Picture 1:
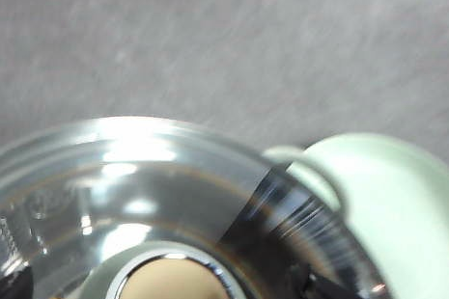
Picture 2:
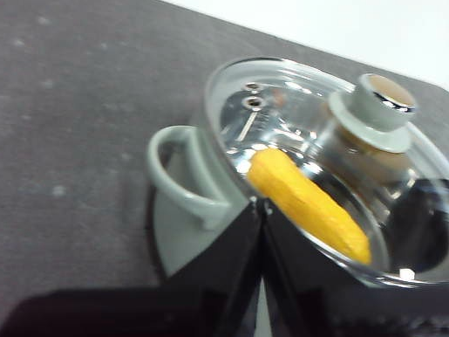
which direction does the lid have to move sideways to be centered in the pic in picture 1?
right
